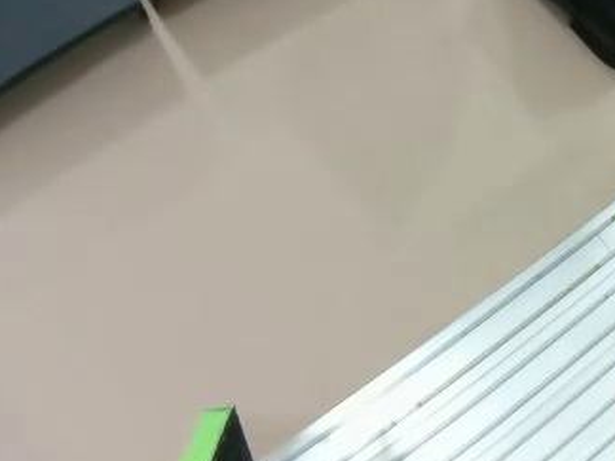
- greater camera distance (the spot at 331,435, the spot at 27,279): The spot at 331,435.
- point-to-point distance the spot at 528,67–the spot at 486,95: 5.1 cm.
- the spot at 4,325 depth (from camera): 52.0 cm.
- the spot at 31,105 camera range: 56.4 cm.
- the spot at 230,207 z-depth: 54.4 cm.
